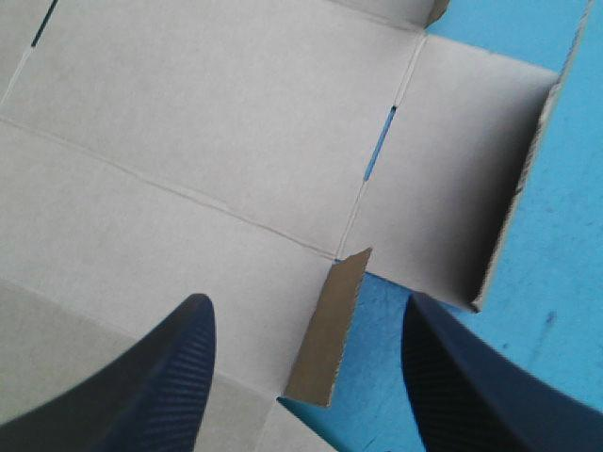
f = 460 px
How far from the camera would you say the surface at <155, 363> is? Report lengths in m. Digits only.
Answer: 0.085
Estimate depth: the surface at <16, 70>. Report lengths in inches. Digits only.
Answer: 14.3
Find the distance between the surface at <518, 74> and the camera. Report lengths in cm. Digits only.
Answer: 35.6
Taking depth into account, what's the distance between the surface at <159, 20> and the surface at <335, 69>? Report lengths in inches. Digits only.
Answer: 5.7
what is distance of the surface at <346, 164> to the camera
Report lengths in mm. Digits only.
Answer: 351
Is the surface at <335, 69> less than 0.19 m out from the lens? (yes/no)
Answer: No
